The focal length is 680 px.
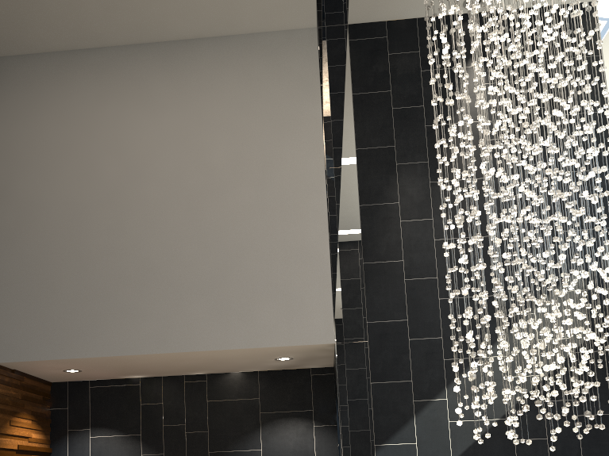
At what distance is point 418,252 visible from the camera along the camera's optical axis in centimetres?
644

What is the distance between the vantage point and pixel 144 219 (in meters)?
6.66

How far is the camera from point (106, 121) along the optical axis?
7030mm

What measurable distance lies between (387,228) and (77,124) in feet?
10.5

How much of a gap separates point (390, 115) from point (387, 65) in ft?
1.68

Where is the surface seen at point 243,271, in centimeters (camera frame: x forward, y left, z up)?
(644, 57, -40)

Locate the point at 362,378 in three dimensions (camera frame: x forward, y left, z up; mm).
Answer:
(6043, -527, -1333)

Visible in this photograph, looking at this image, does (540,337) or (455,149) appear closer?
(455,149)

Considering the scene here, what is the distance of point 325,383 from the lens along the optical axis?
7.31 metres

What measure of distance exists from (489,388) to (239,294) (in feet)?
8.65

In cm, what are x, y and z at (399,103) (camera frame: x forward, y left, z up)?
(697, -89, 113)

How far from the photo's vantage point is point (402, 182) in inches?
263

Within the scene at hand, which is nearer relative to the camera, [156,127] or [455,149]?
[455,149]

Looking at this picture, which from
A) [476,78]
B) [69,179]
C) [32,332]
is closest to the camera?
[476,78]

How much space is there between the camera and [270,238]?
655 centimetres

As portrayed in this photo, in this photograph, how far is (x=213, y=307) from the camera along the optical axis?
6.33m

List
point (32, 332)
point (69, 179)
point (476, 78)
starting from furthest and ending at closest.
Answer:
1. point (69, 179)
2. point (32, 332)
3. point (476, 78)

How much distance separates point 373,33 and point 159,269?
3.07 m

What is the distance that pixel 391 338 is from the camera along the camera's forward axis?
6.17 metres

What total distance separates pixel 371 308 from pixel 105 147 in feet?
9.96

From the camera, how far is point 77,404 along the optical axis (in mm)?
7319

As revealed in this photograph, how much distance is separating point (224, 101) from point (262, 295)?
1972 mm

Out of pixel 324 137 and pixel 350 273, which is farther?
pixel 324 137
